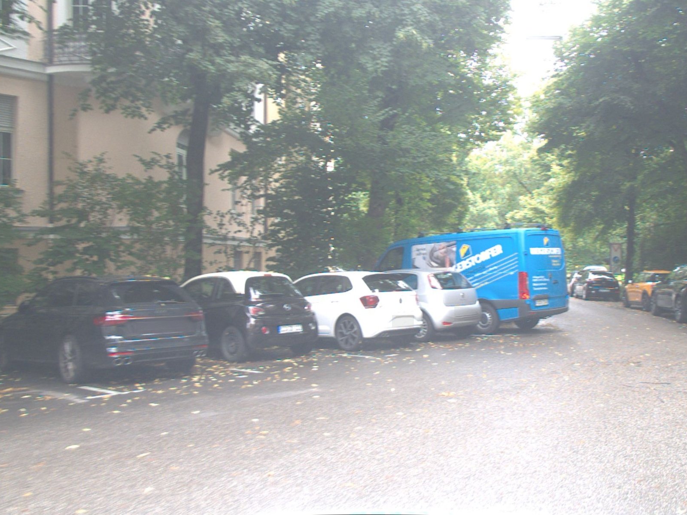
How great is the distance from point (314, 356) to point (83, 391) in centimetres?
428

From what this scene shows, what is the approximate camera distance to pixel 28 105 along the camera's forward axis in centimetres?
1878

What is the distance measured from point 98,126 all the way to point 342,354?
11.3 meters

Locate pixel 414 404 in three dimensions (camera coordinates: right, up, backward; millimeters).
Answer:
(786, -1543, -7606)

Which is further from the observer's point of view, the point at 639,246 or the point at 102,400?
the point at 639,246

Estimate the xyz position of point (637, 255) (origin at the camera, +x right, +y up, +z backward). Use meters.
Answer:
(14.79, 0.08, -34.36)

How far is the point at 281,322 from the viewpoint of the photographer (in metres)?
11.5

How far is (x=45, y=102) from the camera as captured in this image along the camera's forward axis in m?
19.1

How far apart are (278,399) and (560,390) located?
11.5 ft

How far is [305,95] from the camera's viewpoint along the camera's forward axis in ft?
56.8

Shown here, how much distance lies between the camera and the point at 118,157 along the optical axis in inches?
766

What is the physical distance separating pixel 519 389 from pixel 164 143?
1518 centimetres

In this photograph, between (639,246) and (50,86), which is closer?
(50,86)

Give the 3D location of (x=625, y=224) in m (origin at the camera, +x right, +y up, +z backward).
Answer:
(16.14, 1.78, -39.17)

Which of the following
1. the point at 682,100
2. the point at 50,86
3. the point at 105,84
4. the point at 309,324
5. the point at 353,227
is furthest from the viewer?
the point at 682,100

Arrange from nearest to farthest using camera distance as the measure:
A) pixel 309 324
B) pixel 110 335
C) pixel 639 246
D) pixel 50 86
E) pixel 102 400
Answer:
pixel 102 400
pixel 110 335
pixel 309 324
pixel 50 86
pixel 639 246

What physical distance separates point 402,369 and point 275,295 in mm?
2701

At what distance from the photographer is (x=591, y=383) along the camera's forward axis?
8968 mm

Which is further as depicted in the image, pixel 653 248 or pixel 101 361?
pixel 653 248

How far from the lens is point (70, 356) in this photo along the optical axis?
9516 mm

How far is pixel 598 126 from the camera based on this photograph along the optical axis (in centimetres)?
2769

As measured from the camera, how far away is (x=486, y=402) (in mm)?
7735

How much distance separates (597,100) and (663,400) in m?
23.7
